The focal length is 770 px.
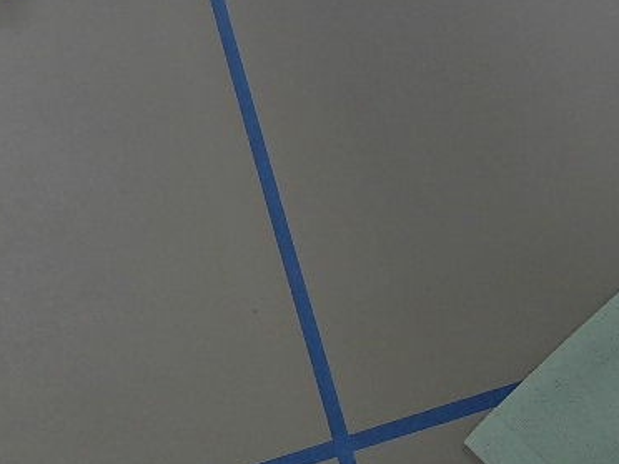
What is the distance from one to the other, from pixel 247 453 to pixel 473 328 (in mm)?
159

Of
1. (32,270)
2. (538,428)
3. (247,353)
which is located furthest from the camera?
(32,270)

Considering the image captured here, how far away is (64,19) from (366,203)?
0.910ft

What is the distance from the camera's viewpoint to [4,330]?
1.741 feet

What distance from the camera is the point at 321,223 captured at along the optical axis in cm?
51.0

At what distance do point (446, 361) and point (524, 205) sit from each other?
0.367ft

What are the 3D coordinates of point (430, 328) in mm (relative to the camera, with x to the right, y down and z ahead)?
(75, 60, 476)

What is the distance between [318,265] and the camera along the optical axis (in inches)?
19.76

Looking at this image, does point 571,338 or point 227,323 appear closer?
point 571,338

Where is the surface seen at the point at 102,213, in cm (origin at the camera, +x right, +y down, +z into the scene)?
(-14.2, -1.2, 54.3)

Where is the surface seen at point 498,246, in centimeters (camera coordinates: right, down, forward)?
(11.9, 0.9, 48.3)

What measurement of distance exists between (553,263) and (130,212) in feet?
0.929

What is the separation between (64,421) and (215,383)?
0.102 metres

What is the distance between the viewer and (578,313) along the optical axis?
0.462 m

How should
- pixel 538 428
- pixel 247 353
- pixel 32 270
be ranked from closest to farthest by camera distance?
1. pixel 538 428
2. pixel 247 353
3. pixel 32 270

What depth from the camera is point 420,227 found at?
49.6 cm

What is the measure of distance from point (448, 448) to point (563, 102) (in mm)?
235

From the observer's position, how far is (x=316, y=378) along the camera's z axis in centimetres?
48.1

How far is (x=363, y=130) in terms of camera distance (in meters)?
0.524

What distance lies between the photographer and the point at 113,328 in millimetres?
516

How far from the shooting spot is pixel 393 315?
1.584 ft

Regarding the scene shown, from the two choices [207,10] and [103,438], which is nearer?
[103,438]

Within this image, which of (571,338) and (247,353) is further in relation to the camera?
(247,353)
